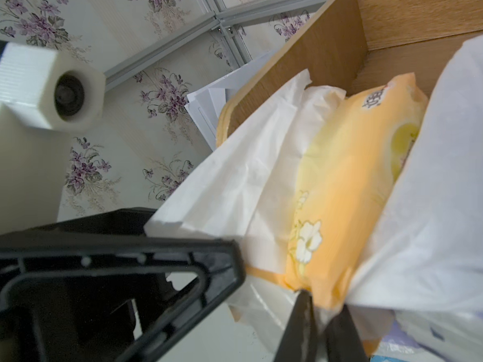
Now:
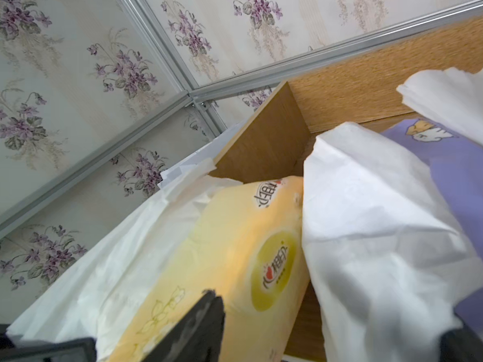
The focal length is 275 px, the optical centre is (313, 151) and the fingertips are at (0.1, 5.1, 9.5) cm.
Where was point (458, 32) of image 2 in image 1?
out of view
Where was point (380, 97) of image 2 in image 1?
[464, 6]
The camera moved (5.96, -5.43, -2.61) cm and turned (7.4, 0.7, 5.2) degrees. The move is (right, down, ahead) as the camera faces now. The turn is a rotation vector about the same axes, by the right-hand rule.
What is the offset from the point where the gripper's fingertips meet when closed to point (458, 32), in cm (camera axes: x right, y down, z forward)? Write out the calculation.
Same point in image 1: out of view, so can't triangulate
Depth by eye ~ 26.0 cm
Right of the camera ~ 13.8 cm
Down from the camera ~ -10.5 cm
Offset = (right, down, depth) - fingertips = (13.8, -10.5, 26.0) - (0.1, 5.1, 9.5) = (13.7, -15.6, 16.5) cm
Is that point where the fingertips would close? no
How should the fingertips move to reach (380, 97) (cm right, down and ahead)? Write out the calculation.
Same point in image 1: (464, 6)
Lens distortion: small
Without the rotation = (464, 6) rotated by (-7.4, -0.7, -5.2) degrees = (440, 38)
Disparity in x = 440 - 380 = 60 px
Pixels from centre = 440 - 313 = 127 px
Depth = (focal length * move right - pixels from centre * move ahead) / disparity = (275 * 5.96 - 127 * (-2.61)) / 60 = (1639 - (-331.47)) / 60 = 1970.47 / 60 = 32.8 cm
Right of the camera ~ 8.0 cm
Down from the camera ~ -6.0 cm
Offset = (right, down, depth) - fingertips = (8.0, -6.0, 32.8) - (0.1, 5.1, 9.5) = (7.9, -11.1, 23.3) cm
Is that point where the fingertips would close? no
